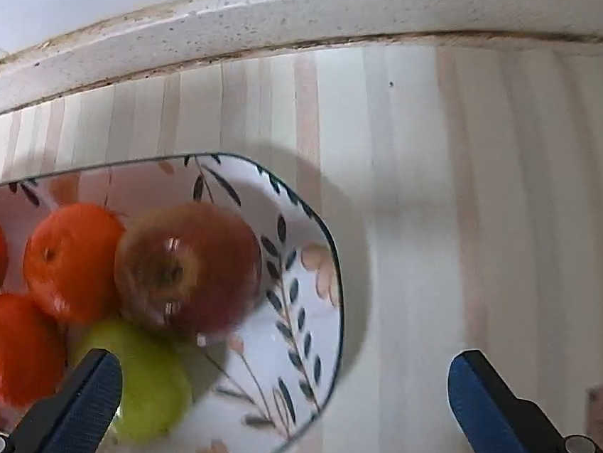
Query: How much jaw opening does the dark red apple require? I need it in m. Roughly is fine. Use a full sentence.
Result: Side to side, the width of the dark red apple is about 0.06 m.
Query: So how far away from us is the floral plate in this picture? I need it in m. Roughly is fine. Use a full sentence.
Result: The picture puts the floral plate at a depth of 0.20 m.
Query: Which is closer to where the photo was taken from, the striped counter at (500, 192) or the dark red apple? Use a full sentence.
Result: From the camera's viewpoint, the closer of the striped counter and the dark red apple is the dark red apple.
